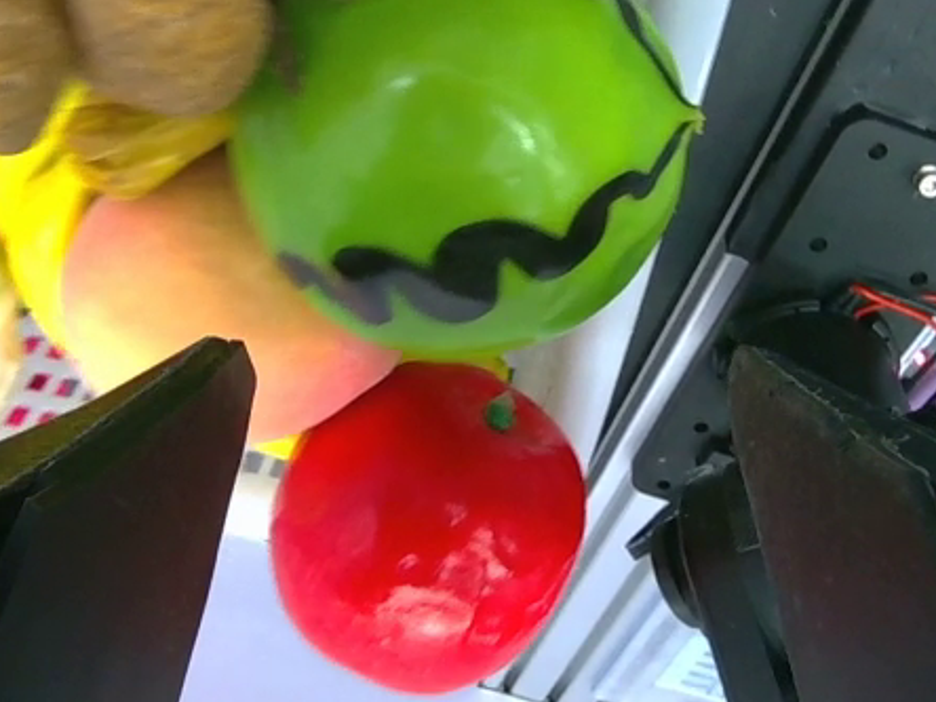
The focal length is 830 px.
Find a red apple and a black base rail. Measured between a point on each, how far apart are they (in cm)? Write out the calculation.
Red apple: at (431, 523), depth ≈ 17.8 cm
Black base rail: at (884, 60), depth ≈ 26.5 cm
Gap across the image ≈ 18.3 cm
Depth gap = 26.5 - 17.8 = 8.7 cm
Distance = sqrt(gap across the image^2 + depth gap^2) = sqrt(18.3^2 + 8.7^2) = 20.3 cm
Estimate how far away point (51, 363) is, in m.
0.281
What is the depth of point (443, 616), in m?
0.180
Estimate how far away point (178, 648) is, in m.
0.115
